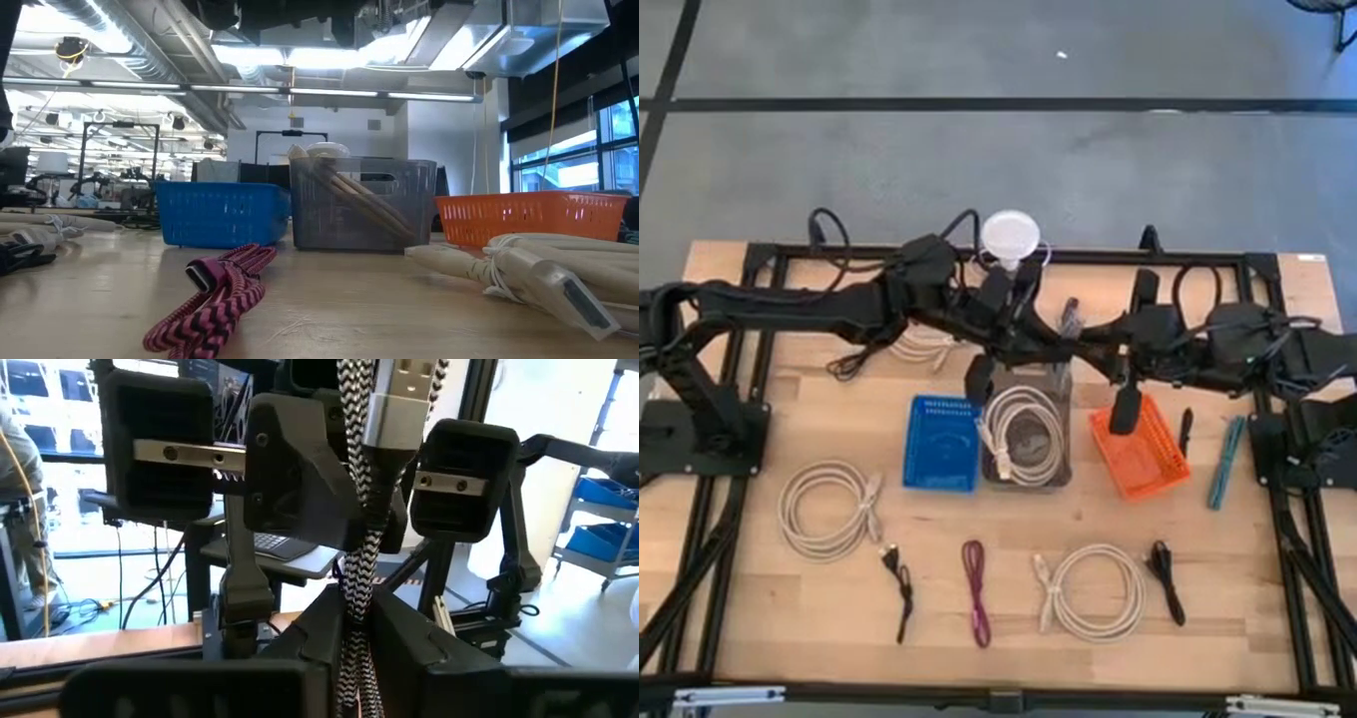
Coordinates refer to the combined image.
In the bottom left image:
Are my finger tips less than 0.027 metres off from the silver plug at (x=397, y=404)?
no
